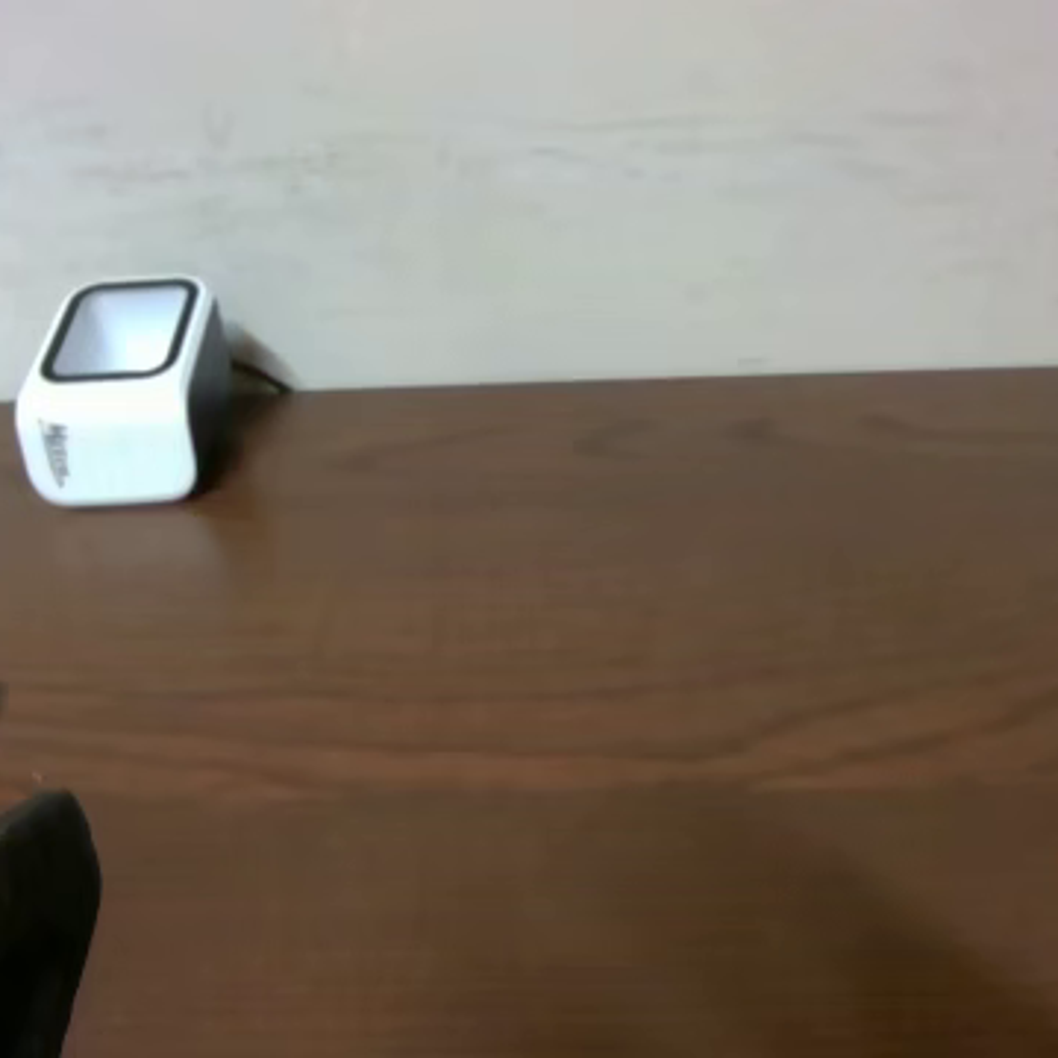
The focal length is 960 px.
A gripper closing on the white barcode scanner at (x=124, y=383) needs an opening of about 10.2cm.
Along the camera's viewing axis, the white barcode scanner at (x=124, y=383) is 47.5cm out.
